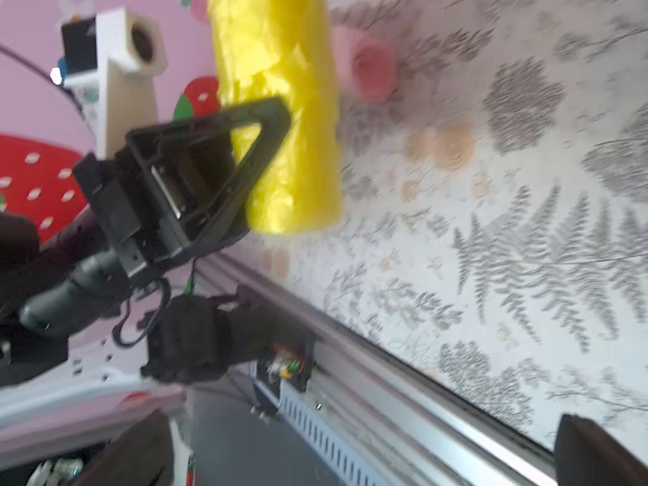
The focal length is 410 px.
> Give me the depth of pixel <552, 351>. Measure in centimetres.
As far as I can tell, pixel <552, 351> is 26.4 centimeters from the camera.
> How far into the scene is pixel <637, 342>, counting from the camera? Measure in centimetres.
The distance from the camera to pixel <637, 342> is 22.5 centimeters.
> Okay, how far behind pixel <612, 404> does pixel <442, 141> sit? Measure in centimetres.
From the camera, pixel <442, 141> is more distant than pixel <612, 404> by 9.6 centimeters.
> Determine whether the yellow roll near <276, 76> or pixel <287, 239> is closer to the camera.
Between the yellow roll near <276, 76> and pixel <287, 239>, the one more in the foreground is the yellow roll near <276, 76>.
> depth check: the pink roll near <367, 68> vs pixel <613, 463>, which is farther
Seen from the camera, of the pink roll near <367, 68> and pixel <613, 463> the further one is the pink roll near <367, 68>.
